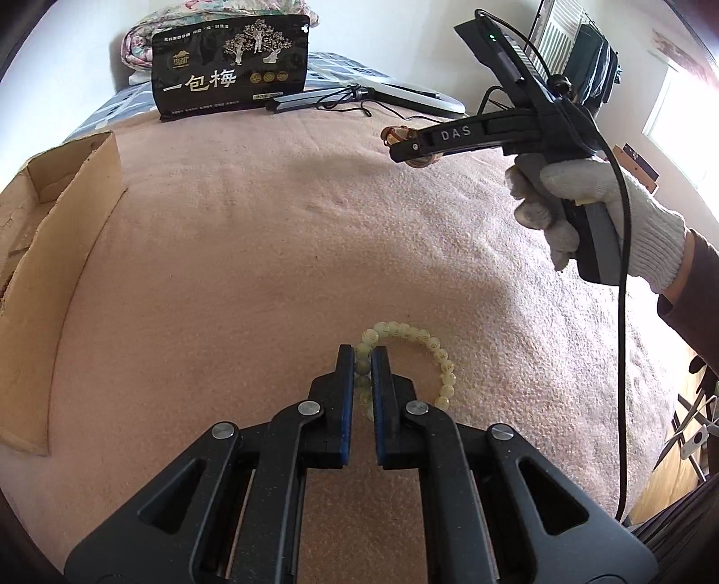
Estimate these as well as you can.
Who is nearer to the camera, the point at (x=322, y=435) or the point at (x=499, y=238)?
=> the point at (x=322, y=435)
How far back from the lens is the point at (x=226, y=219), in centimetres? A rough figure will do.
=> approximately 18 cm
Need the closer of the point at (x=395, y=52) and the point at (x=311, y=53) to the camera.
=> the point at (x=311, y=53)
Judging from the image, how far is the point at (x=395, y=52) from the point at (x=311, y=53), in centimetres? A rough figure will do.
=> approximately 57 cm
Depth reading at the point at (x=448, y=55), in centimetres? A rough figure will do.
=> approximately 134 cm
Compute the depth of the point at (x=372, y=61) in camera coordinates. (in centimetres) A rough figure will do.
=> approximately 128 cm
